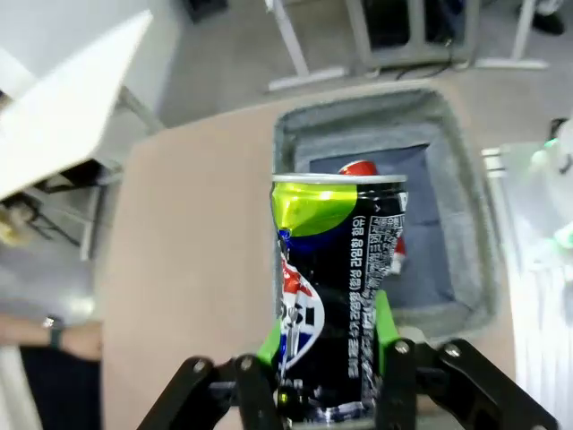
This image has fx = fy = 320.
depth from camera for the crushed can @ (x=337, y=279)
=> 103mm, roughly.
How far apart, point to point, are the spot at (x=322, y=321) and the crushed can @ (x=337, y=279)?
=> They're about 16mm apart.
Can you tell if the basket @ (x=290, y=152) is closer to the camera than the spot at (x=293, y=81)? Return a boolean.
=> True
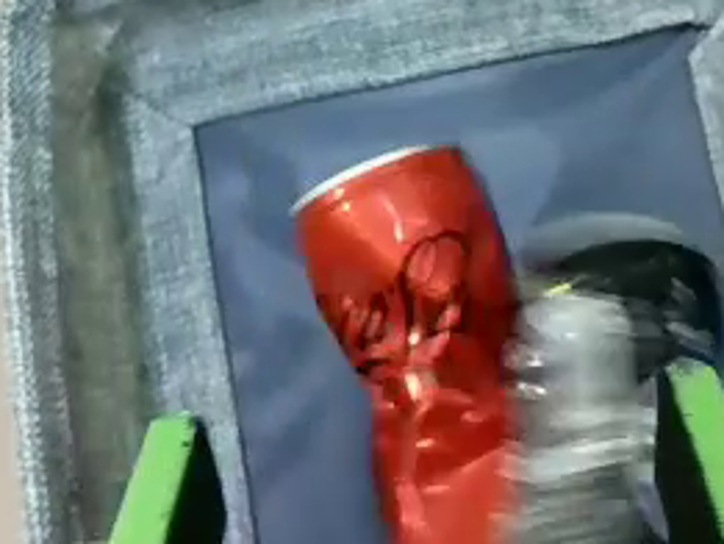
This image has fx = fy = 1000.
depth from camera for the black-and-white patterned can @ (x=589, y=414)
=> 222mm, roughly.
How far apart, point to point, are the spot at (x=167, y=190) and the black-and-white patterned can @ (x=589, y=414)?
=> They're about 140mm apart.
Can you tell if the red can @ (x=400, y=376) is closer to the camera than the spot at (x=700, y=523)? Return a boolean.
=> False
